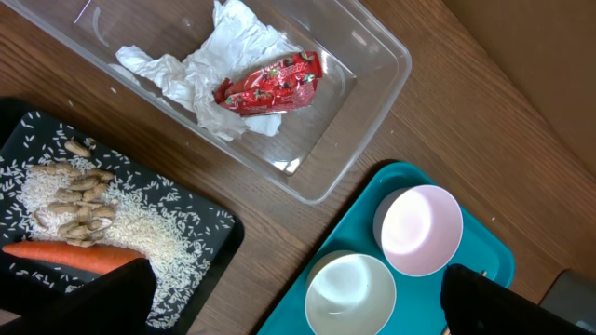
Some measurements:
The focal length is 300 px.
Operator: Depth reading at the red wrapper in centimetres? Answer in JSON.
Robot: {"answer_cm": 31.0}
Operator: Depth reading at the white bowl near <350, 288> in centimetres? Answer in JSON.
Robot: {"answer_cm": 40.8}
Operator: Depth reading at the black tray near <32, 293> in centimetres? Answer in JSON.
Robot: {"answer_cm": 32.3}
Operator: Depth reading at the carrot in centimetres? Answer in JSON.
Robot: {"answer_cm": 32.2}
